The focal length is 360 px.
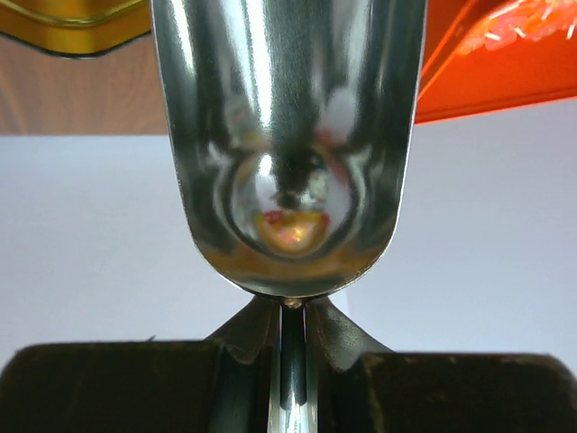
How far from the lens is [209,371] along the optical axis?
3.3 cm

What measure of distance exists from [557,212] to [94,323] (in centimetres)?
53.5

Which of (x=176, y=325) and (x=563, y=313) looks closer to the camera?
(x=563, y=313)

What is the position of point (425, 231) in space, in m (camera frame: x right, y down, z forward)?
(0.181, 0.013, 0.494)

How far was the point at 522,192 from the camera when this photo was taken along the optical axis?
38.8 cm

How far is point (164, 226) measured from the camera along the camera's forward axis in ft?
1.559

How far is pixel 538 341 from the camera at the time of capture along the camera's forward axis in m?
0.393

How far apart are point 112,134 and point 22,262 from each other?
6.96 inches

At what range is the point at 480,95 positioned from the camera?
0.281 meters

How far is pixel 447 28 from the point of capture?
14.9 centimetres

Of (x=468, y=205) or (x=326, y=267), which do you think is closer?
(x=326, y=267)

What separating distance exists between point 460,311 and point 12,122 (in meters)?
0.551

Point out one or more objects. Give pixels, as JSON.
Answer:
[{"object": "silver scoop", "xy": [288, 135]}]

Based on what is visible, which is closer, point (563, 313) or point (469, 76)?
point (469, 76)

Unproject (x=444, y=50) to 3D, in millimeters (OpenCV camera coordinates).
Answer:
(67, -78, 159)

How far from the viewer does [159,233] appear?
47.1 centimetres

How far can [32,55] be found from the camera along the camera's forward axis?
22.1 cm

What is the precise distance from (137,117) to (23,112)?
10.1 cm
